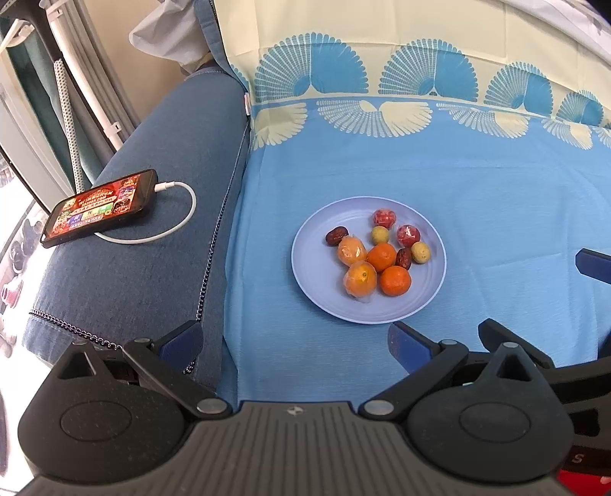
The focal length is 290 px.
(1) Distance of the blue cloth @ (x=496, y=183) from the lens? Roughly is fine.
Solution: 415 millimetres
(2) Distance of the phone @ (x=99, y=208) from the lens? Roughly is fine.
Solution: 256 millimetres
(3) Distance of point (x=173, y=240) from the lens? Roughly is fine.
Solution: 287 millimetres
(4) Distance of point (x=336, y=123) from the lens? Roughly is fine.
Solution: 584 millimetres
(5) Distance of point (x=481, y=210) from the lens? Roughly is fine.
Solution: 387 millimetres
